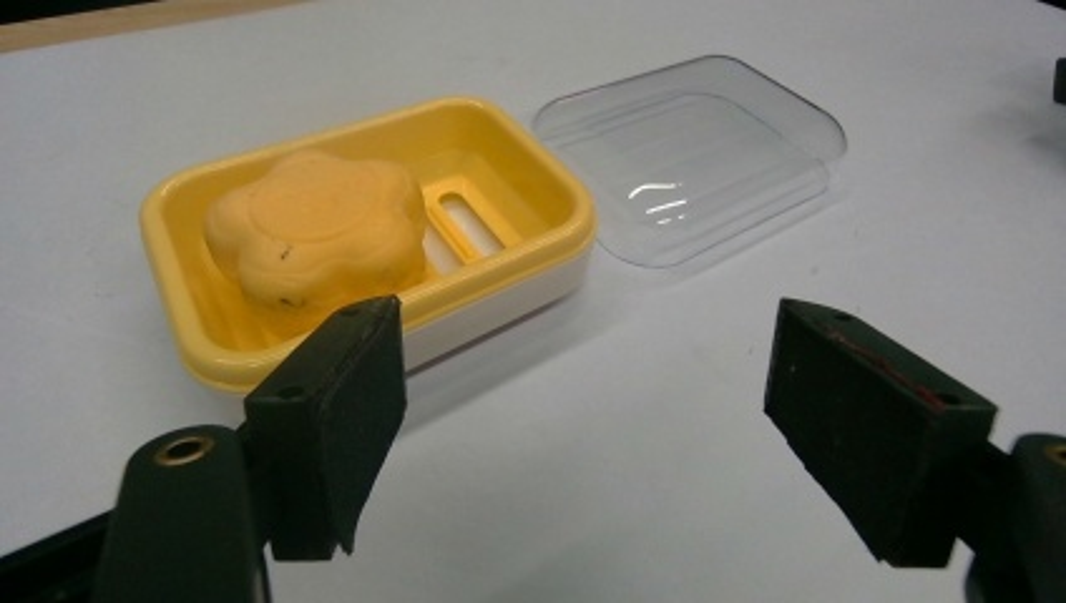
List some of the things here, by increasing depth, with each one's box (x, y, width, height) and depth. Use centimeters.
- orange flower-shaped soap: [204, 151, 221, 166]; 15.0 cm
- yellow soap dish: [141, 98, 455, 294]; 21.0 cm
- clear plastic lid: [533, 55, 314, 214]; 26.0 cm

